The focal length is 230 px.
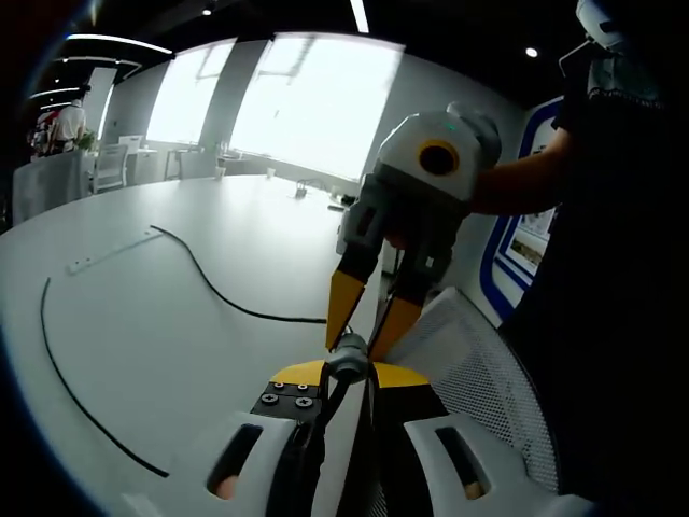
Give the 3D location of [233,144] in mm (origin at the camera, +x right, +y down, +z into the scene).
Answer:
(-1577, -1593, 2543)

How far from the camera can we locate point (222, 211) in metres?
0.738

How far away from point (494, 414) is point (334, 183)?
248.7 cm

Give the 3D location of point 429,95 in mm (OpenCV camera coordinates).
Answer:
(837, -1717, 1793)

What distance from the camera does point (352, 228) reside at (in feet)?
0.515

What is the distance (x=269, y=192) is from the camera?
1275 mm

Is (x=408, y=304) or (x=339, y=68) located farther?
(x=339, y=68)

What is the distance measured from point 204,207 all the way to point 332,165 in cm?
190.7

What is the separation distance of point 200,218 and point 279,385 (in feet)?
2.388

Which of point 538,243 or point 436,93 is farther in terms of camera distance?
point 436,93

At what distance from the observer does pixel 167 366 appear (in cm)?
19.5

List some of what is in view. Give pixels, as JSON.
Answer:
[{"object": "cable gland", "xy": [347, 361]}]

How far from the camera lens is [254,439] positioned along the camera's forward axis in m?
0.049

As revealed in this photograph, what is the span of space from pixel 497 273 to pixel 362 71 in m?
2.539

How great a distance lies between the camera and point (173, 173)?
2.452 metres

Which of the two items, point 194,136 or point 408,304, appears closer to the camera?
point 408,304

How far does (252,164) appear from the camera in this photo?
2496 millimetres

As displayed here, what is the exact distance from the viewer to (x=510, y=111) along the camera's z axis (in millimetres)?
1577
